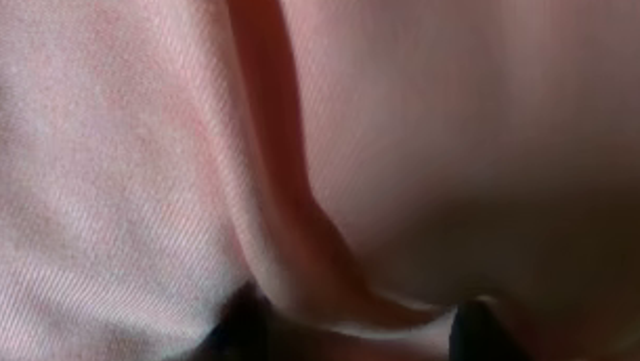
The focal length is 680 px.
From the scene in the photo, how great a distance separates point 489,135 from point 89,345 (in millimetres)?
62

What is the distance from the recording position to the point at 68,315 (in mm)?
98

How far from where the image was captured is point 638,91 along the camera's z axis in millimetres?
82

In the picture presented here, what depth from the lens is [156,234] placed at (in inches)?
3.62

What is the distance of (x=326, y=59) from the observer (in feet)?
0.279

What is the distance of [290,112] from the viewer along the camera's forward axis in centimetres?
8.8

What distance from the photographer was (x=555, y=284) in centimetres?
9.2

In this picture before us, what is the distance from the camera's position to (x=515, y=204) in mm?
88

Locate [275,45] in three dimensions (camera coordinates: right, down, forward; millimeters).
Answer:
(-6, -17, 86)

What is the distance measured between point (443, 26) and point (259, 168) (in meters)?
0.030

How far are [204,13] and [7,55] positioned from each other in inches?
1.12

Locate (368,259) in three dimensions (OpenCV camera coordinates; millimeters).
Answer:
(7, 10, 93)

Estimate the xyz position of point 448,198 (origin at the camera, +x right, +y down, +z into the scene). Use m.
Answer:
(0.017, 0.002, 0.088)

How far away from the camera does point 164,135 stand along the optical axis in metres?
0.091

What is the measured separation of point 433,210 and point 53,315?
0.178 feet

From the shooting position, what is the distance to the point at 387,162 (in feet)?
0.287

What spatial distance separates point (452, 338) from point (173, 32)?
56 mm
